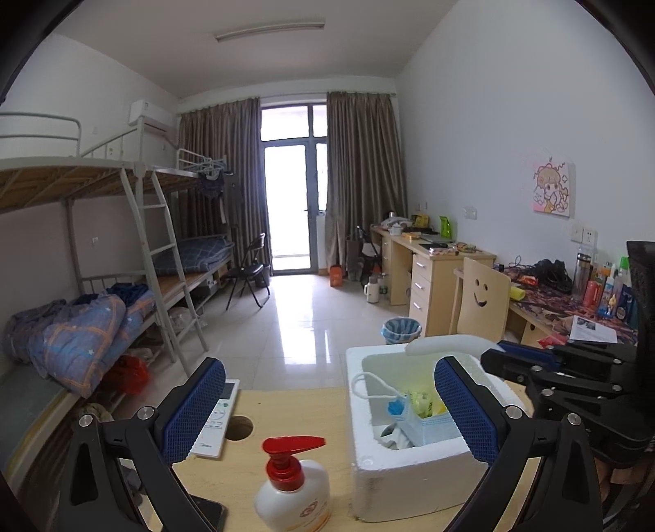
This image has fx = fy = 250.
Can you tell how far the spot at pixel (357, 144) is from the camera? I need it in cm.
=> Looks like 315.8 cm.
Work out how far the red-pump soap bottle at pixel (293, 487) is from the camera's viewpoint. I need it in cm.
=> The camera is 14.2 cm from the red-pump soap bottle at pixel (293, 487).
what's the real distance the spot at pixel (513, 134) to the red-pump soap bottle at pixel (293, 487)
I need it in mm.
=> Straight line: 1952 mm.
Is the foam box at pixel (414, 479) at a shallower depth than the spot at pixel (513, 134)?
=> Yes
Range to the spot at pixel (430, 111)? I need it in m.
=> Around 2.163 m.
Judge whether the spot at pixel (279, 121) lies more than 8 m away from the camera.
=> No
